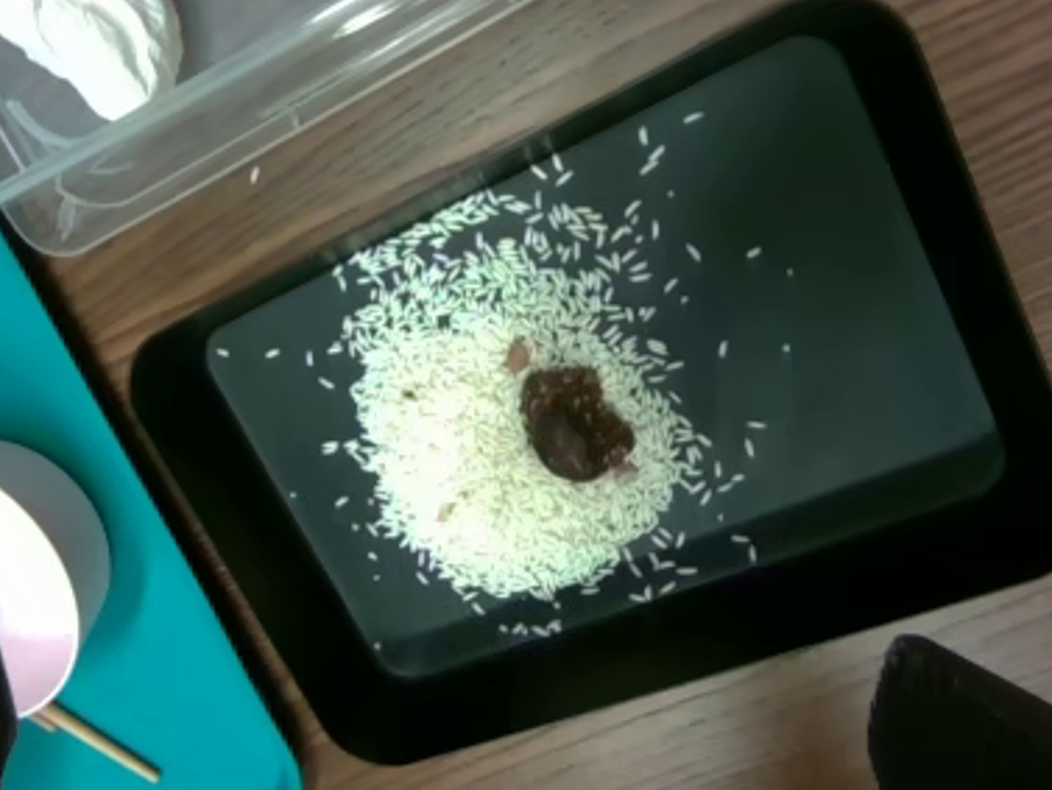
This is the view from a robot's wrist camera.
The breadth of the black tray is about 19.4 centimeters.
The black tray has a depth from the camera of 31.1 centimeters.
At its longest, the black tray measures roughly 28.3 centimeters.
